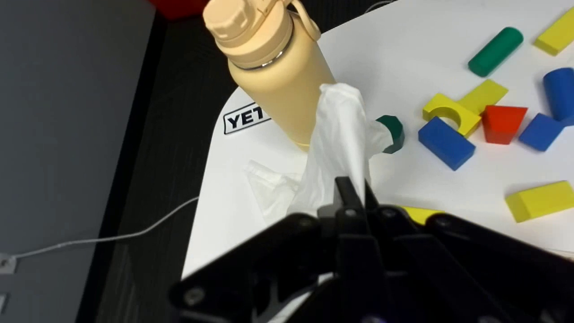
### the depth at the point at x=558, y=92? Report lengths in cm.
It's roughly 36.9 centimetres from the lens.

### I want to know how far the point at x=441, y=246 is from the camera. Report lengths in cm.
Estimated at 9.9 centimetres.

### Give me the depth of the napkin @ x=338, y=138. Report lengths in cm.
16.6 centimetres or so.

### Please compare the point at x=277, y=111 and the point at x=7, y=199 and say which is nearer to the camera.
The point at x=277, y=111, I think.

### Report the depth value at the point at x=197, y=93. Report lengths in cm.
It's roughly 156.0 centimetres from the lens.

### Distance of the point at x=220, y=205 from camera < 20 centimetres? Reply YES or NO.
NO.

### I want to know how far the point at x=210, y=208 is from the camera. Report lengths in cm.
I'd say 50.9 centimetres.

